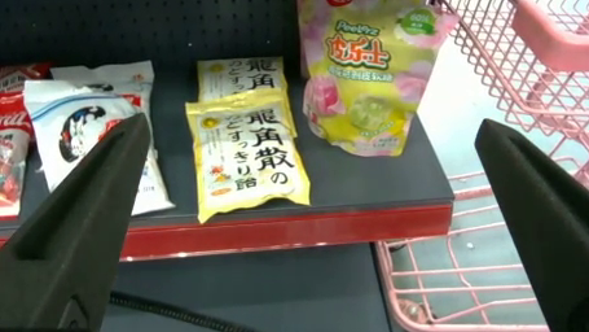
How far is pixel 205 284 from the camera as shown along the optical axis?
30.98 inches

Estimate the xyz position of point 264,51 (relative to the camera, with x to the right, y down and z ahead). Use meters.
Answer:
(-0.045, -0.168, 0.625)

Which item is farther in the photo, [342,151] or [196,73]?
[196,73]

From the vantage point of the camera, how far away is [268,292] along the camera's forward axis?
0.79 m

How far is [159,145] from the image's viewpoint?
1.711 feet

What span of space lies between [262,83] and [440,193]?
0.878ft

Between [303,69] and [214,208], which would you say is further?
[303,69]

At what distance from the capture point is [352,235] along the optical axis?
483 millimetres

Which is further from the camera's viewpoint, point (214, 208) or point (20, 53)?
point (20, 53)

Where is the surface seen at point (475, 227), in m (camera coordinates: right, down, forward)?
(0.402, 0.137, 0.970)

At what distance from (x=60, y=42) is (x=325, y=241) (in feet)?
1.50

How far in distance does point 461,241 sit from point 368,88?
0.61 meters

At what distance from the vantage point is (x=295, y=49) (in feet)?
2.06

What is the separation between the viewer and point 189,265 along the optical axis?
807 mm

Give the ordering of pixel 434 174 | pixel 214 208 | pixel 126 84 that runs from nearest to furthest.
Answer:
1. pixel 214 208
2. pixel 434 174
3. pixel 126 84

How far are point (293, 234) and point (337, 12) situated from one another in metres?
0.24

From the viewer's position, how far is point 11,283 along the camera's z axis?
0.07 meters

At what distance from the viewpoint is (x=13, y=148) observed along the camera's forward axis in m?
0.48

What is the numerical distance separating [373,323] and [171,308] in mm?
354

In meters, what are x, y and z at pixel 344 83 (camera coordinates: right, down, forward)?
(0.055, -0.090, 0.472)

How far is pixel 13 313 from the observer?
6.9 centimetres

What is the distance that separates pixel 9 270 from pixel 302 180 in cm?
40.3

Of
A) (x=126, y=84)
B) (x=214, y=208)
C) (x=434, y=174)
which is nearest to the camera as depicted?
(x=214, y=208)
